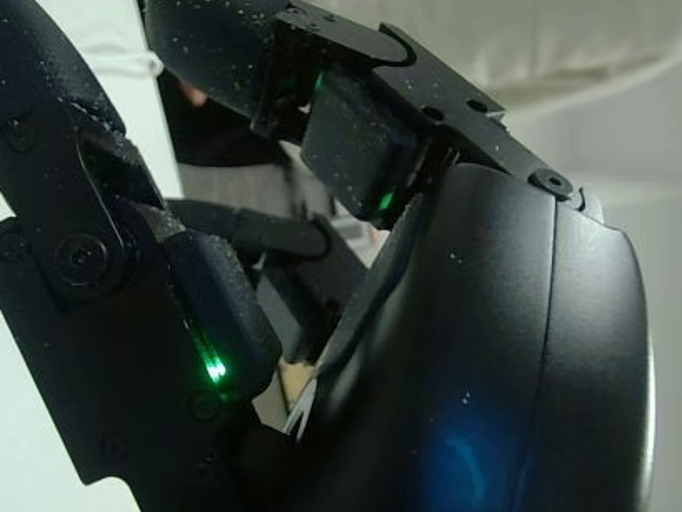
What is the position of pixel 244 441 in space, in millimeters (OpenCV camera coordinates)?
(-14, 26, 68)

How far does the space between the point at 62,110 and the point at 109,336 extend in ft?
0.109

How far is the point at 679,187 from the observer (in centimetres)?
244.1

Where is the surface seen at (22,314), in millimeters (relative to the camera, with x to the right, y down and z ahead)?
(-45, 8, 67)

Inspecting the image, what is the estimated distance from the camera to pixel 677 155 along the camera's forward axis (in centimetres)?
242.4

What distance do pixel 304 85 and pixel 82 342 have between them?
2.77 inches

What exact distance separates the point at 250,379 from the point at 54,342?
2.8 centimetres

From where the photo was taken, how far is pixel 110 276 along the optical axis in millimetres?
67

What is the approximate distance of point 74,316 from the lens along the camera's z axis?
0.068 metres

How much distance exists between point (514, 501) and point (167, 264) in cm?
5.2

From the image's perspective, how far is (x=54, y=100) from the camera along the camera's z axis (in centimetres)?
7.0

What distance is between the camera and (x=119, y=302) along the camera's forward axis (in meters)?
0.068

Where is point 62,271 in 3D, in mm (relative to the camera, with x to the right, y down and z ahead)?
(-39, 2, 67)

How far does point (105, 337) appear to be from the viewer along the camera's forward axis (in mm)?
68

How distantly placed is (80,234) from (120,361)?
0.74 inches

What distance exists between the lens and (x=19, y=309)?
0.067m

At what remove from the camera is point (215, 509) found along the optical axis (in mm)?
65
